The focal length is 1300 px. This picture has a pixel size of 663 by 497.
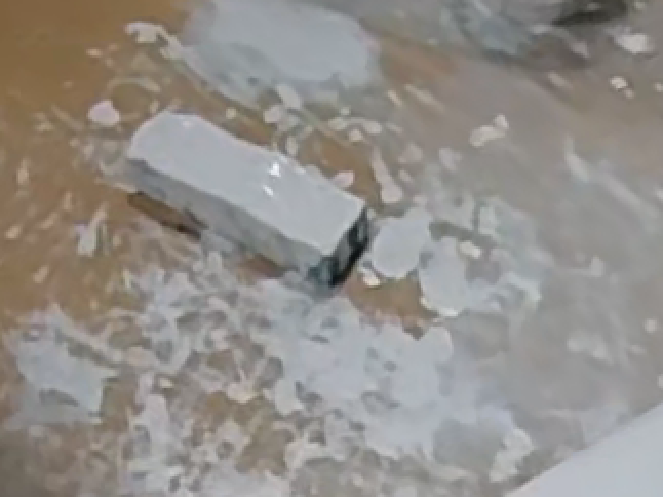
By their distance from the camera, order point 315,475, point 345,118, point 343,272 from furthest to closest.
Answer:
point 345,118 → point 343,272 → point 315,475

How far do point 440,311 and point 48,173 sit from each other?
136mm

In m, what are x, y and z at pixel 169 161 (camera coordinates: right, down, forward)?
(-0.050, -0.027, 0.404)

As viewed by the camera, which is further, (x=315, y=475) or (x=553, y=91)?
(x=553, y=91)

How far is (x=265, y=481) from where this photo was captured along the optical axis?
1.148 ft

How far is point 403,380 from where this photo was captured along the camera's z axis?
37.3 cm

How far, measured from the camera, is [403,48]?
1.533ft

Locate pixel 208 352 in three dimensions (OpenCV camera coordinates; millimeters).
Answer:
(-36, 30, 376)

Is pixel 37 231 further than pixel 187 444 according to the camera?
Yes

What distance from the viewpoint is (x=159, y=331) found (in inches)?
14.98

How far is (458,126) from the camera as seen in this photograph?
44.2 centimetres

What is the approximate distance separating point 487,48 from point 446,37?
15mm

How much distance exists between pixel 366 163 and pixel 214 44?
3.06 inches

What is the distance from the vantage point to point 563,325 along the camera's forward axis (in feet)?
1.272

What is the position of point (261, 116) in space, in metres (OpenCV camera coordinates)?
(-0.024, -0.044, 0.441)

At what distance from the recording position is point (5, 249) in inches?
15.80

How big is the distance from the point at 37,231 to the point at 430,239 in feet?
0.402

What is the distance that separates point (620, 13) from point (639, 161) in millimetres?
84

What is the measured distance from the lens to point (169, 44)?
1.525 feet

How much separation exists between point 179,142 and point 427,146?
8.4 centimetres

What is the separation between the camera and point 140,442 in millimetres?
356

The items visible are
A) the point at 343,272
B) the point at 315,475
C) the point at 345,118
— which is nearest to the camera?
the point at 315,475

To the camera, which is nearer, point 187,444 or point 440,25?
point 187,444
